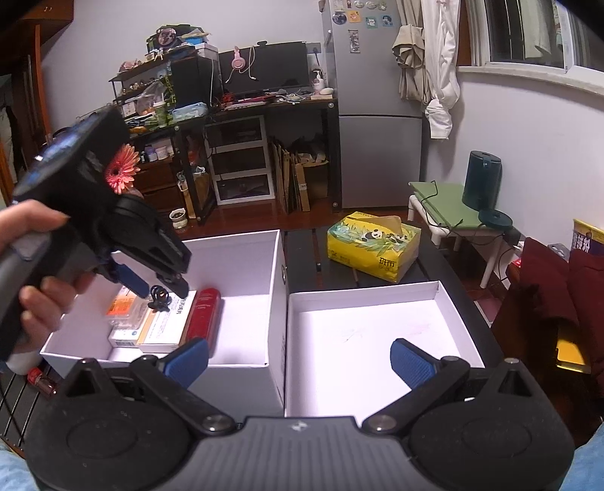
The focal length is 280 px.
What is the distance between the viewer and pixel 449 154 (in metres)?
1.268

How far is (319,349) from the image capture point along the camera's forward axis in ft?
1.126

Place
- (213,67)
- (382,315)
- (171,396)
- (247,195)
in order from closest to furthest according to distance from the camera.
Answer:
1. (171,396)
2. (382,315)
3. (213,67)
4. (247,195)

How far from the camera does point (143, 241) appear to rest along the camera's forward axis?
17.3cm

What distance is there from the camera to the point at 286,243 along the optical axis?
0.564 metres

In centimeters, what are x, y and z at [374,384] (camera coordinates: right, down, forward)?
(8.5, 12.5, 29.5)

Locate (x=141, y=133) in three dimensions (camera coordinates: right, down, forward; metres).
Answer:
(-1.082, -0.961, 1.517)

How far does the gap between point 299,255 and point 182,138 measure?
1430 millimetres

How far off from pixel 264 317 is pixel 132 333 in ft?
0.668

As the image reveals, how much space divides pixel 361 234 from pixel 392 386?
0.806ft

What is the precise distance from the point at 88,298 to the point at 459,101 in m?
1.552

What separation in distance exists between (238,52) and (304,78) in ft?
1.648

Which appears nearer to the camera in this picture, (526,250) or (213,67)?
(526,250)

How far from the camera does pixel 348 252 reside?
458mm

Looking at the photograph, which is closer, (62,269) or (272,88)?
(62,269)

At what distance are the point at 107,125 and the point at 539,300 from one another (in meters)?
0.545

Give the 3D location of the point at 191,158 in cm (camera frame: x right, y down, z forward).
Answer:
(-74.5, -79.7, 171.4)

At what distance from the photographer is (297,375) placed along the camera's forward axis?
0.316 m

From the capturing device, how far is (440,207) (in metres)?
0.987

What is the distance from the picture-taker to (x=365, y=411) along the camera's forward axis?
0.271 meters

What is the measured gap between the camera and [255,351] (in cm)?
35.1

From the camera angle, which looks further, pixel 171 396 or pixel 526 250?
pixel 526 250

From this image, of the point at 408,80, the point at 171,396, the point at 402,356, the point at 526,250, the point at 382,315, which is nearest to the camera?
the point at 171,396
